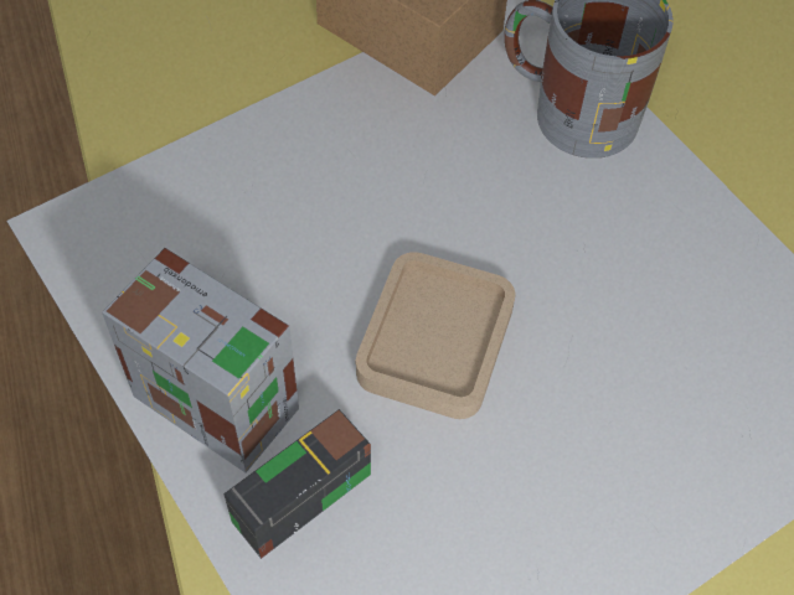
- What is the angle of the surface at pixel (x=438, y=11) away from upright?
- About 90 deg.
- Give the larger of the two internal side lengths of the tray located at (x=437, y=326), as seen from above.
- About 8.3 cm.
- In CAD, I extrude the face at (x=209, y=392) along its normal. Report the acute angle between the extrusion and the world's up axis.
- About 90 deg.
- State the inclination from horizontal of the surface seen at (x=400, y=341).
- About 0 deg.
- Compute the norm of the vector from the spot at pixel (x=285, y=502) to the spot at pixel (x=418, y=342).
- About 14.4 cm.
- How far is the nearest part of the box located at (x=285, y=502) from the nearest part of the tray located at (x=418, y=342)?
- About 3.6 cm.
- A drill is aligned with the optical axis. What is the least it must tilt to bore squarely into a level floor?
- About 32 deg.
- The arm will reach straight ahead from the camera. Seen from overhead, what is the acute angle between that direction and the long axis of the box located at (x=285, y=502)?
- About 48 deg.
